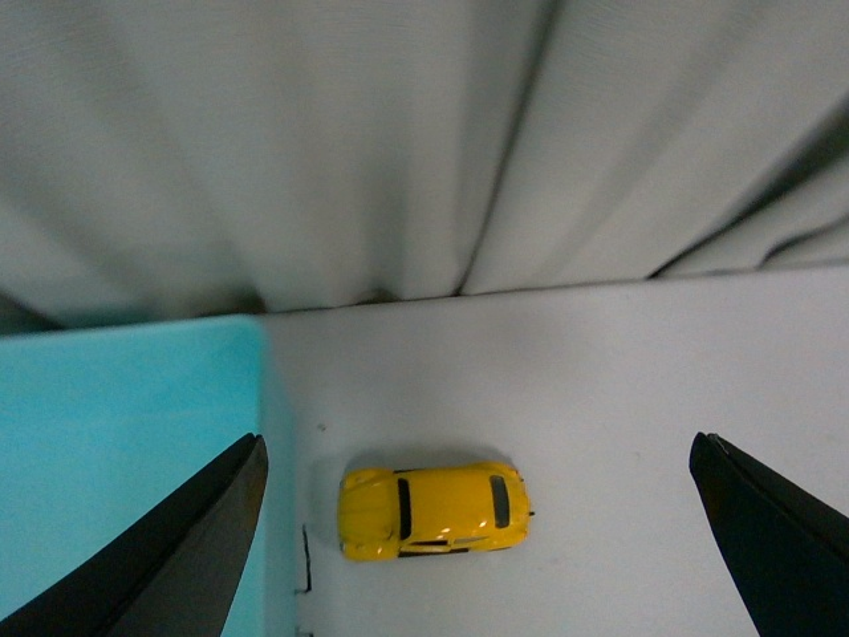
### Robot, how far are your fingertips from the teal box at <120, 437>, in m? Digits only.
0.275

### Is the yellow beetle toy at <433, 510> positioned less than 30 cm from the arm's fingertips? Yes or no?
Yes

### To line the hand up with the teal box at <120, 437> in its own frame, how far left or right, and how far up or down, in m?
0.183 to the left, 0.137 down

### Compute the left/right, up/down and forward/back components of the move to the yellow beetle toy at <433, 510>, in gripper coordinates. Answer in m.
0.004 to the left, 0.138 down, 0.102 forward

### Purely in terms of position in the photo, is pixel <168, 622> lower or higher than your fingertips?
Lower

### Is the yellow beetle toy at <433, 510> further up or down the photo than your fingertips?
Down

